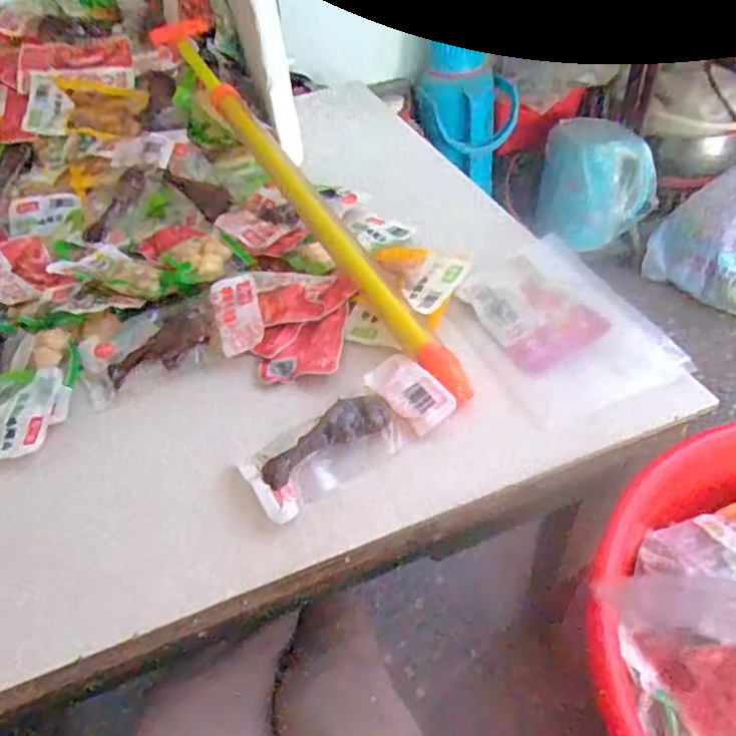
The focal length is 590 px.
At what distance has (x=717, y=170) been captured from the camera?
3.862 ft

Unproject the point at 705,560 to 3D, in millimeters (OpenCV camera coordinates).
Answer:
(390, 222, 688)

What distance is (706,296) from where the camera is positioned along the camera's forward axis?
45.66 inches

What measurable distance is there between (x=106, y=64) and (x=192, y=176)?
19.8cm

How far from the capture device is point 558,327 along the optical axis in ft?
1.654

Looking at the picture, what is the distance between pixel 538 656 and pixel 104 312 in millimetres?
654

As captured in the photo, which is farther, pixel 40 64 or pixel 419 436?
pixel 40 64

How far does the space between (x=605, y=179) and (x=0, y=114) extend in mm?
967

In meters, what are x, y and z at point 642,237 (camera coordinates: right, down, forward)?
(0.551, -0.263, 1.194)

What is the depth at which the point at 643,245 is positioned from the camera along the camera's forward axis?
120.0 cm

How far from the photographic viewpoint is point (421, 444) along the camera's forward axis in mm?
447

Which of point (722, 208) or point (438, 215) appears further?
point (722, 208)

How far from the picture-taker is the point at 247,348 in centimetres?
52.2

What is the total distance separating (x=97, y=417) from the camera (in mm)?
499

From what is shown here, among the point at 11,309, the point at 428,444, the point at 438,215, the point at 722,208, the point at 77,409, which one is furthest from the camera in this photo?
the point at 722,208

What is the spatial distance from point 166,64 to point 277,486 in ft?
1.834

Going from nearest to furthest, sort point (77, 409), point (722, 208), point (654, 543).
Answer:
point (77, 409), point (654, 543), point (722, 208)

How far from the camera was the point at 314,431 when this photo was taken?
17.52 inches

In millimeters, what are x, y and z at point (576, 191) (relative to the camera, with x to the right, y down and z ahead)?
(396, -337, 1133)

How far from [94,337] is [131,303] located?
0.148ft

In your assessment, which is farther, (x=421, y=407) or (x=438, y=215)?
(x=438, y=215)

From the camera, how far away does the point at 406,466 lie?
0.436m

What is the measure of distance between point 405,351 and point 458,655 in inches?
19.32
